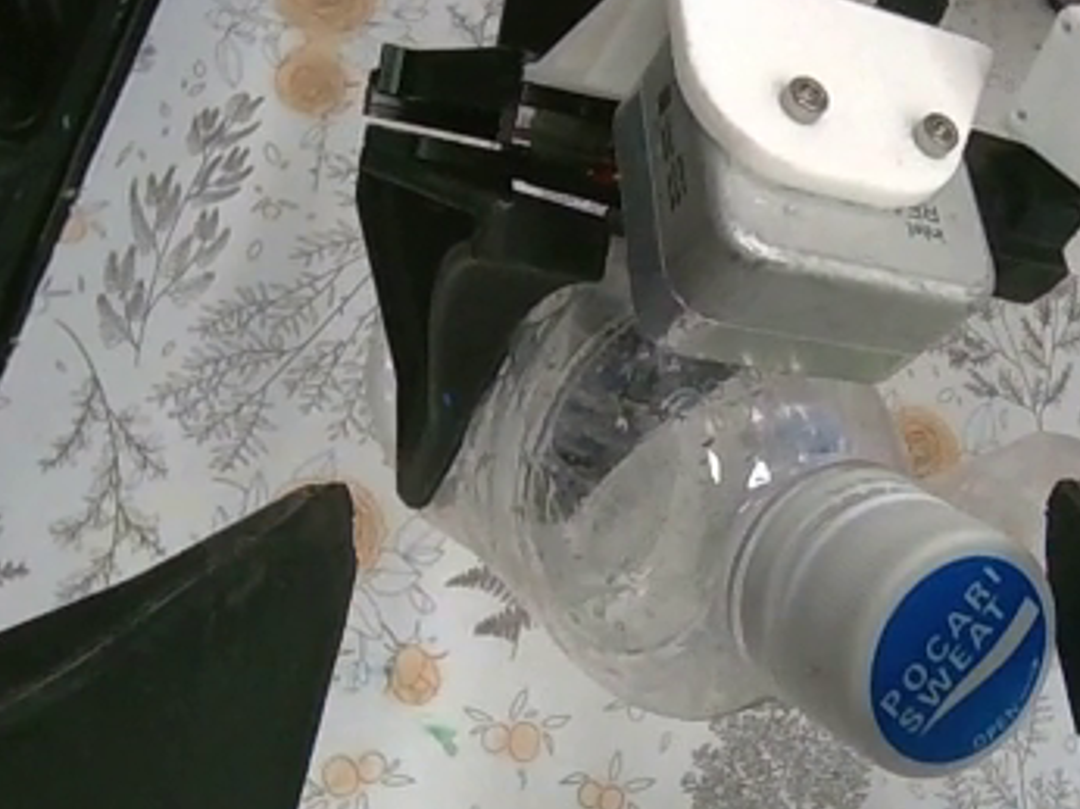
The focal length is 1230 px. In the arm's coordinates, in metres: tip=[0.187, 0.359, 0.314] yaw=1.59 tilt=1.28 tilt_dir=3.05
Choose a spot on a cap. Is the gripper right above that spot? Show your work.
Cap: pixel (897, 616)
Where the gripper would land: (657, 542)
Error right in the picture ≈ 0.016 m
Error up in the picture ≈ -0.015 m
Picture right, in the arm's axes = (cos(yaw), sin(yaw)) = (cos(1.59), sin(1.59)) = (-0.019, 1.000)
Picture up, in the arm's axes = (-sin(yaw), cos(yaw)) = (-1.000, -0.019)
Move = error right · picture right + error up · picture up = 0.016 · (-0.019, 1.000) + (-0.015) · (-1.000, -0.019) = (0.015, 0.016) m
New position = tip + move = (0.187, 0.359) + (0.015, 0.016) = (0.202, 0.375) m
Distance to move = √(0.015² + 0.016²) = 0.022 m
Lined up (within 0.02 m)? 0.022 ≥ 0.02, so no
